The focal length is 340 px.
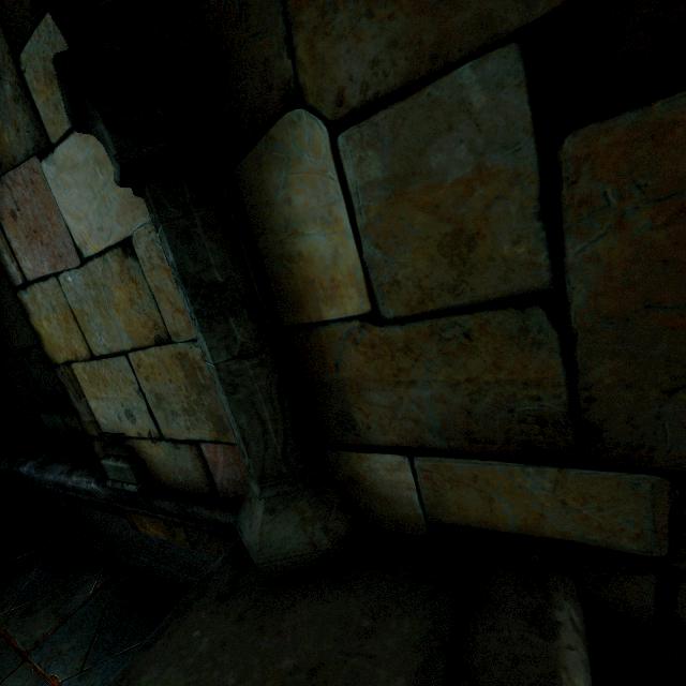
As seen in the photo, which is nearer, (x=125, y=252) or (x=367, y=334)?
(x=367, y=334)

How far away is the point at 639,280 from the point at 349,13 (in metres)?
0.67

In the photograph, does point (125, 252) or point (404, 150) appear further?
point (125, 252)

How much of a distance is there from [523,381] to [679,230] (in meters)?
0.33

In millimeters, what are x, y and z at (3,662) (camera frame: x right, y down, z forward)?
(-1900, 1792, 1921)

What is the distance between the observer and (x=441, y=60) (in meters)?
0.57

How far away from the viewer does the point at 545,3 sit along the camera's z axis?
49 centimetres

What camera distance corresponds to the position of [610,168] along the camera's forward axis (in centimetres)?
52

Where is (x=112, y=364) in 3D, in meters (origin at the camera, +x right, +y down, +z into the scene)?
(-0.95, 0.09, 1.40)

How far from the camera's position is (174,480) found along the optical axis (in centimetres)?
149

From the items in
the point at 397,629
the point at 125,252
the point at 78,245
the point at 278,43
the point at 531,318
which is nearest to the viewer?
the point at 531,318

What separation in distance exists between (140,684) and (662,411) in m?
1.20

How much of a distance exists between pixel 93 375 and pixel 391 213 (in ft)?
4.93

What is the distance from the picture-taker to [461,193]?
2.04 ft

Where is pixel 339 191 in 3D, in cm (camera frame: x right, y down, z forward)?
(-1, -32, 72)

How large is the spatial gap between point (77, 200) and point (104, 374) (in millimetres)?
698

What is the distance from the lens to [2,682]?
71.3 inches

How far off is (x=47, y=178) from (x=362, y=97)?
1.18 meters

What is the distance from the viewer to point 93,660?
175cm

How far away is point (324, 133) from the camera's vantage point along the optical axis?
0.70 m

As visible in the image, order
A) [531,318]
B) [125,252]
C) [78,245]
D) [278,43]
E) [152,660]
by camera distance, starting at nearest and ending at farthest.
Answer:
1. [531,318]
2. [278,43]
3. [152,660]
4. [125,252]
5. [78,245]

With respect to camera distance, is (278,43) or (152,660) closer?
(278,43)

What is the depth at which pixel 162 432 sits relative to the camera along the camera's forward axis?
1.40 meters
